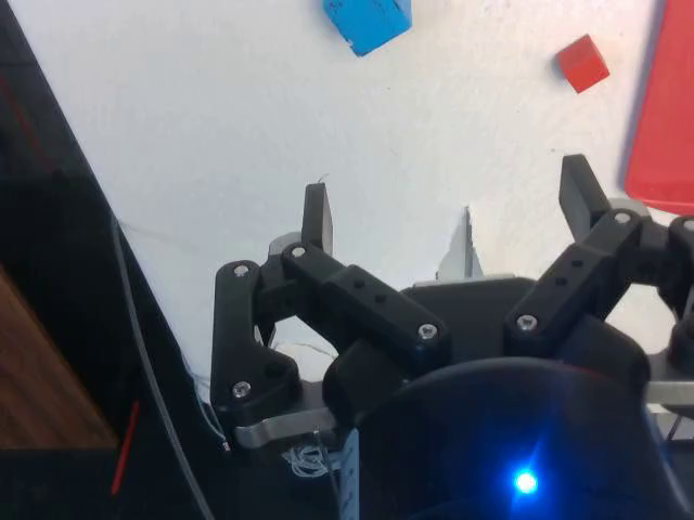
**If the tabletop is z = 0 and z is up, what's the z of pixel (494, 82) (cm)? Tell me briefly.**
Its height is 0.0 cm.

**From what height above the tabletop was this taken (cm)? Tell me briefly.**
The camera is at 52.4 cm.

